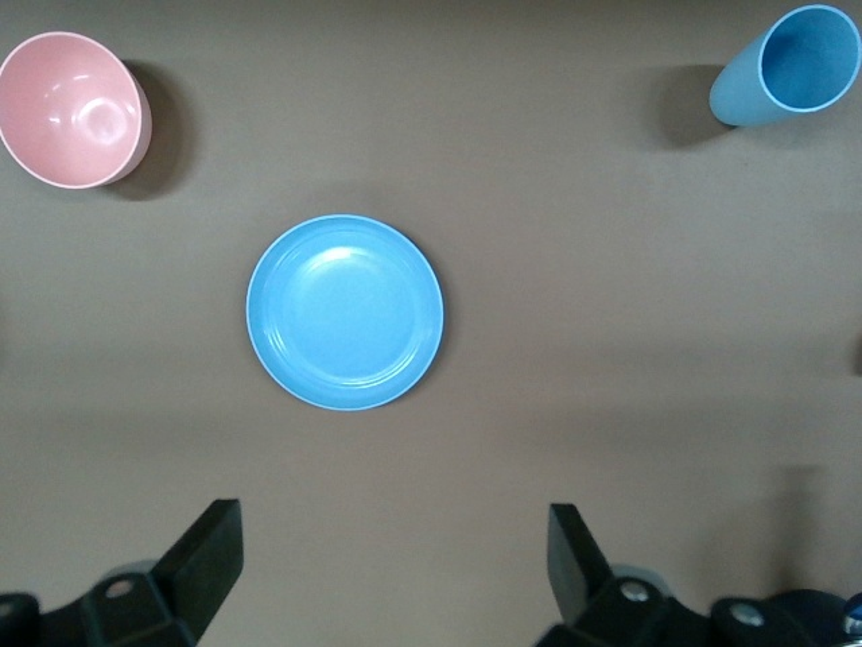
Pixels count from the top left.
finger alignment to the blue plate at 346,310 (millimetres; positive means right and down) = [-76, -31]
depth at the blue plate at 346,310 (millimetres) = 537
